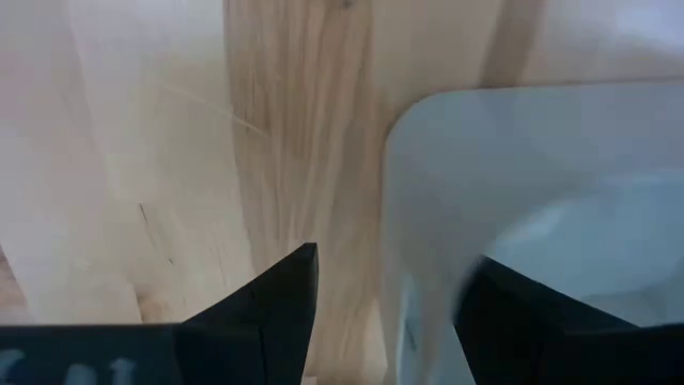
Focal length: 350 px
Question: Is the point at (x=469, y=293) nearer the camera than the point at (x=600, y=289), or is it the reverse?
a. the point at (x=600, y=289)
b. the point at (x=469, y=293)
Answer: b

Question: Is the point at (x=603, y=224) nearer the camera than the point at (x=137, y=80), or is it the reverse?
a. the point at (x=603, y=224)
b. the point at (x=137, y=80)
Answer: b

Question: Is the point at (x=648, y=103) nearer the camera than the point at (x=600, y=211), or is it the reverse?
a. the point at (x=648, y=103)
b. the point at (x=600, y=211)
Answer: a

Question: Please determine how far apart the point at (x=600, y=289) and the point at (x=648, y=103) are.
a. 101 millimetres
b. 212 millimetres
Answer: a

Question: Next, the distance between the point at (x=137, y=80) and the point at (x=95, y=248).
a. 354 millimetres
b. 761 millimetres
c. 165 millimetres
d. 77 millimetres
Answer: d

Question: Where along the depth axis is the point at (x=95, y=248), counting from the camera?
a. 80 millimetres
b. 144 millimetres
c. 45 millimetres
d. 25 millimetres
Answer: b

Question: The point at (x=469, y=293) and the point at (x=603, y=224): distance?
a. 78 millimetres
b. 113 millimetres
c. 163 millimetres
d. 235 millimetres
Answer: b

